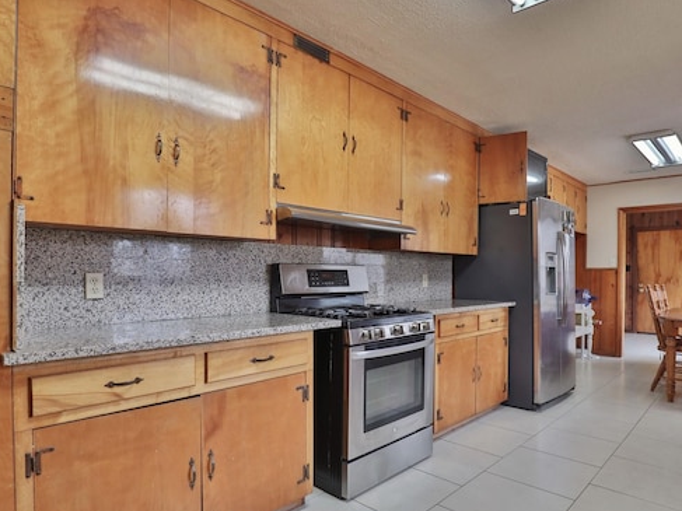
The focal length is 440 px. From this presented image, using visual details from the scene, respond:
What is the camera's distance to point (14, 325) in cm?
131

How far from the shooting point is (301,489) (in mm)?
1998

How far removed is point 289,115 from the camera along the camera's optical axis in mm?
2357

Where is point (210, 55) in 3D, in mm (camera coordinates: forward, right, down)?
(2042, -586, -905)

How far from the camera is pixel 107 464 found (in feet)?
4.72

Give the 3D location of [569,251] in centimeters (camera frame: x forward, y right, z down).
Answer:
(381, 203, -3)

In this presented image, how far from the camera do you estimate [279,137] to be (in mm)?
2307

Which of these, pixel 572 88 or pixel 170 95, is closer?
pixel 170 95

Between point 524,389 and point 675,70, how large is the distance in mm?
2454

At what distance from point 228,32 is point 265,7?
0.78ft

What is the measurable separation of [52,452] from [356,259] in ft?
6.88

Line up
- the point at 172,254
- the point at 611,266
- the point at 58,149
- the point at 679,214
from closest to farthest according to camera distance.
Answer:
the point at 58,149
the point at 172,254
the point at 611,266
the point at 679,214

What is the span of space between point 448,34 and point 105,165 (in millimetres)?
1802

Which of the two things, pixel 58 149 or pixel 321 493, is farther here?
pixel 321 493

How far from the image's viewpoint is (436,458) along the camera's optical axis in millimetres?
2589

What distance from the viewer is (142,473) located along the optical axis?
151 cm

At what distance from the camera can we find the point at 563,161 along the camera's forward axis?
493 centimetres

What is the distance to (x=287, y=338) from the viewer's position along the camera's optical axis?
1980 millimetres

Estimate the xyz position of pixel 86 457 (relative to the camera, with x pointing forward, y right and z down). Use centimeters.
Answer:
(140, -81, 64)

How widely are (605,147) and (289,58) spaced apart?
11.6 ft

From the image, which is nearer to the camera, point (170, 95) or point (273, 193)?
point (170, 95)

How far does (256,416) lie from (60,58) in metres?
1.54

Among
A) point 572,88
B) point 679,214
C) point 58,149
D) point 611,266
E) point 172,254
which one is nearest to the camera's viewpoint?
point 58,149
